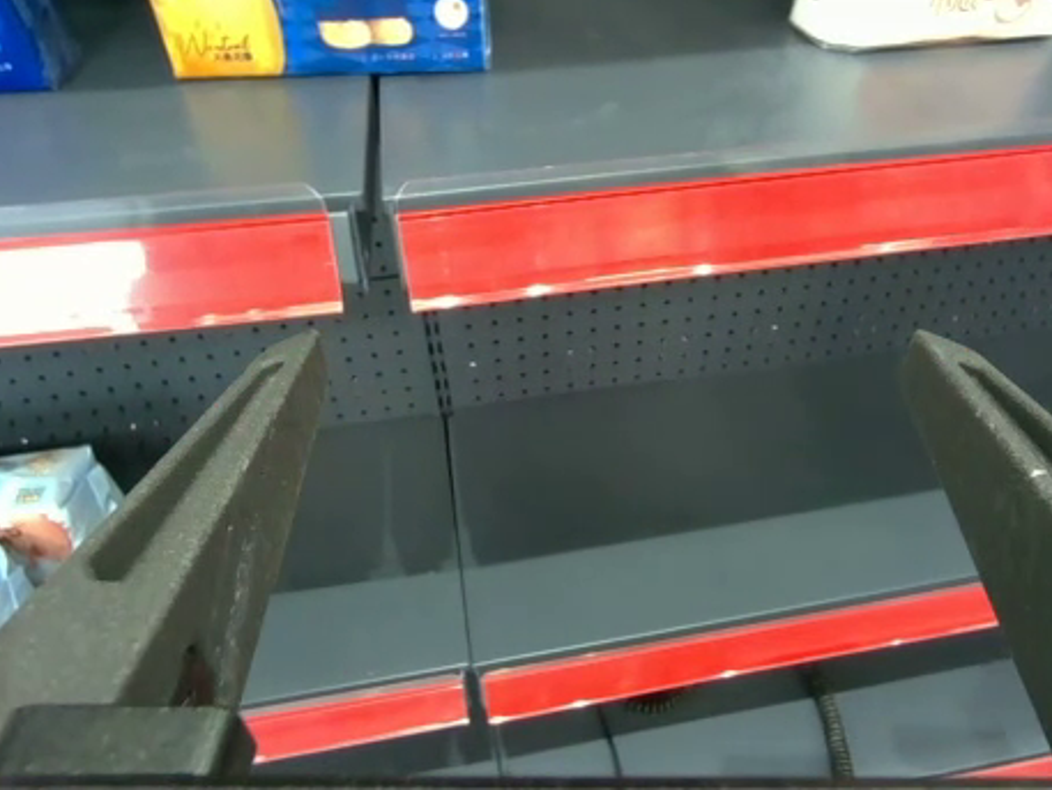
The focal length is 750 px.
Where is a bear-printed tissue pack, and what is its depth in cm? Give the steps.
Pixel: (258, 17)
Edges: (157, 19), (484, 19)
Size in the image = 484 − 157 = 327 px
Actual size ≈ 15.7 cm
Depth = focal length × actual size / size in the image = 750 × 15.7 / 327 = 36.0 cm
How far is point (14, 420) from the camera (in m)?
0.709
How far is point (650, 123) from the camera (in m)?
0.345
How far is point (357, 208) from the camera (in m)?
0.292
